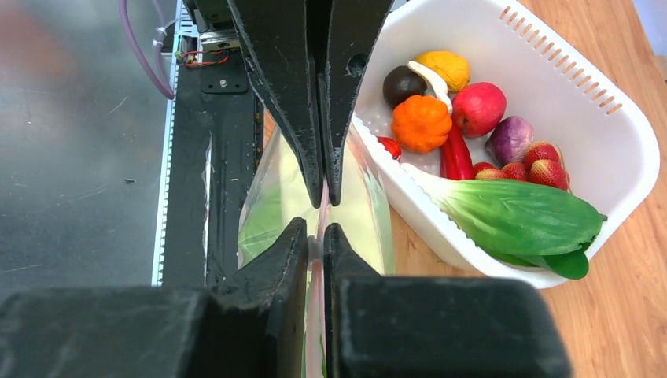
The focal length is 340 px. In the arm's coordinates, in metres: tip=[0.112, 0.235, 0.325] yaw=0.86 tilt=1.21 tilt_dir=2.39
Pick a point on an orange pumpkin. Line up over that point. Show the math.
Orange pumpkin: at (421, 123)
Going straight down, the gripper lands at: (300, 278)
Offset right in the picture ≈ 0.154 m
Offset up in the picture ≈ 0.196 m
Picture right, in the arm's axes = (cos(yaw), sin(yaw)) = (cos(0.86), sin(0.86)) = (0.652, 0.758)
Picture up, in the arm's axes = (-sin(yaw), cos(yaw)) = (-0.758, 0.652)
Move = offset right * picture right + offset up * picture up = 0.154 * (0.652, 0.758) + 0.196 * (-0.758, 0.652) = (-0.048, 0.245) m
New position = tip + move = (0.112, 0.235) + (-0.048, 0.245) = (0.064, 0.480) m
Distance to move = sqrt((-0.048)^2 + 0.245^2) = 0.250 m
Lined up before the move (within 0.02 m)? 0.250 >= 0.02, so no
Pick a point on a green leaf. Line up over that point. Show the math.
Green leaf: at (519, 216)
Going straight down, the gripper lands at: (300, 278)
Offset right in the picture ≈ 0.212 m
Offset up in the picture ≈ 0.050 m
Picture right, in the arm's axes = (cos(yaw), sin(yaw)) = (cos(0.86), sin(0.86)) = (0.652, 0.758)
Picture up, in the arm's axes = (-sin(yaw), cos(yaw)) = (-0.758, 0.652)
Move = offset right * picture right + offset up * picture up = 0.212 * (0.652, 0.758) + 0.050 * (-0.758, 0.652) = (0.100, 0.193) m
New position = tip + move = (0.112, 0.235) + (0.100, 0.193) = (0.212, 0.428) m
Distance to move = sqrt(0.100^2 + 0.193^2) = 0.217 m
Lined up before the move (within 0.02 m)? 0.217 >= 0.02, so no
